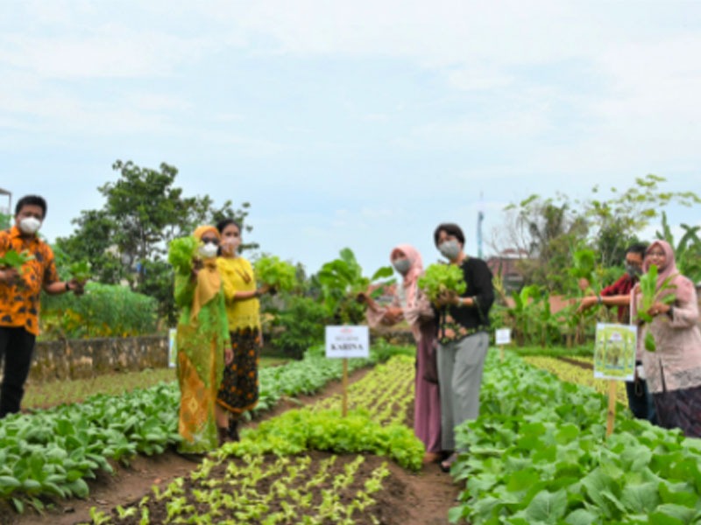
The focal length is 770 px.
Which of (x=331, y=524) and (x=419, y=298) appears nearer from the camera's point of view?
(x=331, y=524)

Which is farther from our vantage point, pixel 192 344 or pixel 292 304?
pixel 292 304

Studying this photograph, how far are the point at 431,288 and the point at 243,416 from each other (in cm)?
313

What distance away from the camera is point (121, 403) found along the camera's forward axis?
6.38 meters

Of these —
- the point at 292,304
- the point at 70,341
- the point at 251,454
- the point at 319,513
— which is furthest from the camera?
the point at 292,304

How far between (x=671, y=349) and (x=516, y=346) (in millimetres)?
17284

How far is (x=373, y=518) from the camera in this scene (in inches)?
157

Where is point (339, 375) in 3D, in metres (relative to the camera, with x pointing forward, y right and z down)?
(13.57, -0.19, 2.01)

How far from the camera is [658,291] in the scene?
16.7ft

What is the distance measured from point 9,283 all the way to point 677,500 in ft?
16.1

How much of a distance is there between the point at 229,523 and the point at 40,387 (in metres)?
8.13

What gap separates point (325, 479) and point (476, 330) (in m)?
1.80

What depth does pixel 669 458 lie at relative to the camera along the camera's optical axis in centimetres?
348

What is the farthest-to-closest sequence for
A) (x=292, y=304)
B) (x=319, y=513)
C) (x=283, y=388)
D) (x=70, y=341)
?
(x=292, y=304) → (x=70, y=341) → (x=283, y=388) → (x=319, y=513)

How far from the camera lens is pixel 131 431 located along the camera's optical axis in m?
5.68

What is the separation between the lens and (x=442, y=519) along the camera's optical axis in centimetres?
445

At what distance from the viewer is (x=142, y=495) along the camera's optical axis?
4.57 m

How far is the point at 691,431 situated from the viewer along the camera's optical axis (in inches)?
206

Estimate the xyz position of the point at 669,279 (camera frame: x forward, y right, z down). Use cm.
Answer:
(510, 212, 11)

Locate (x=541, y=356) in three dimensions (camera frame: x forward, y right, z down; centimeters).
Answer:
(2019, 503, 249)

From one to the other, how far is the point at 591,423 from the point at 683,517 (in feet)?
8.28

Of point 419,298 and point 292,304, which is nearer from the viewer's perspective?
point 419,298

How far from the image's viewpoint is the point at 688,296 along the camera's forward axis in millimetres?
5254
